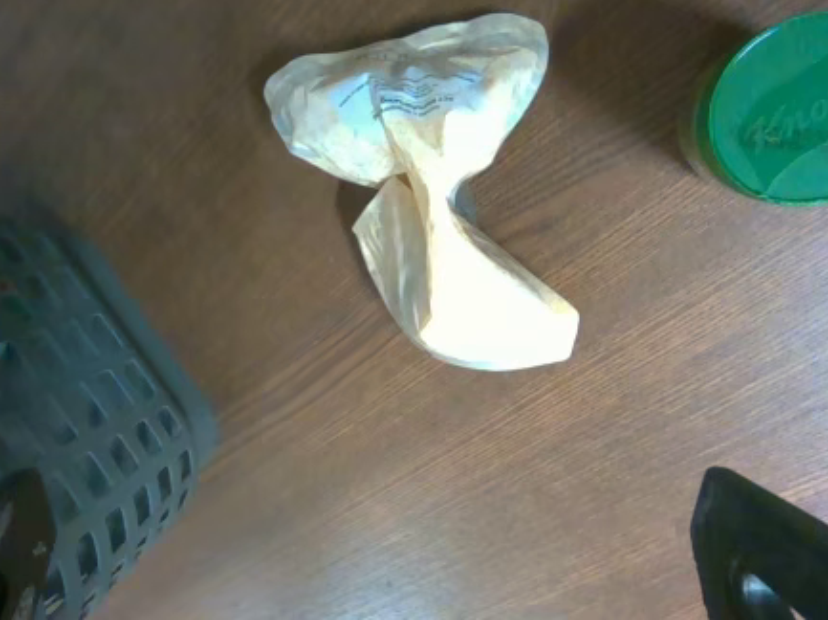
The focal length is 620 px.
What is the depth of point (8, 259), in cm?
36.4
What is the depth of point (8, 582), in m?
0.082
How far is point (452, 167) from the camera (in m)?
0.271
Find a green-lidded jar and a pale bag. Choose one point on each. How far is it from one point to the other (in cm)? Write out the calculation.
Green-lidded jar: at (802, 125), depth ≈ 21.6 cm
Pale bag: at (394, 111), depth ≈ 27.0 cm
Offset across the image ≈ 14.3 cm
Depth offset = 27.0 − 21.6 = 5.4 cm
Straight-line distance = √(offset across the image² + depth offset²) = √(14.3² + 5.4²) = 15.3 cm
